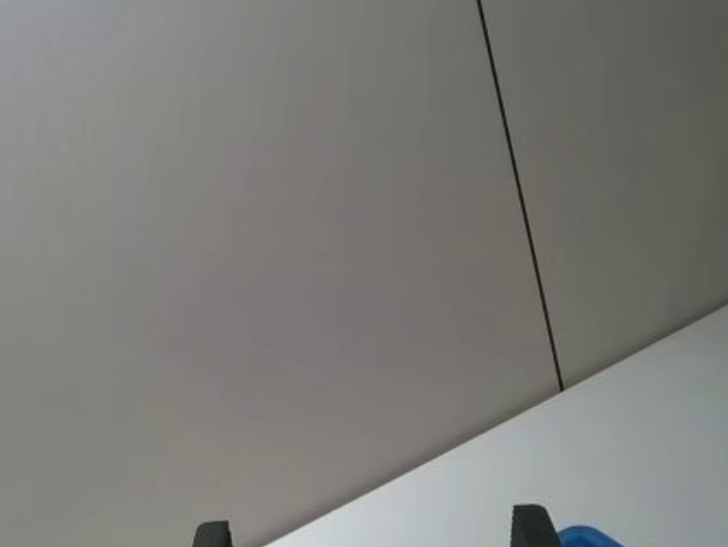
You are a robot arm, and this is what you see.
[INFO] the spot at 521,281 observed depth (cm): 65
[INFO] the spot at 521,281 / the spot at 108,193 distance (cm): 38
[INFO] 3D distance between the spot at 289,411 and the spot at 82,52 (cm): 31
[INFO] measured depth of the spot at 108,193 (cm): 49
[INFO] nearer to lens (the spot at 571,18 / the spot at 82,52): spot at 82,52
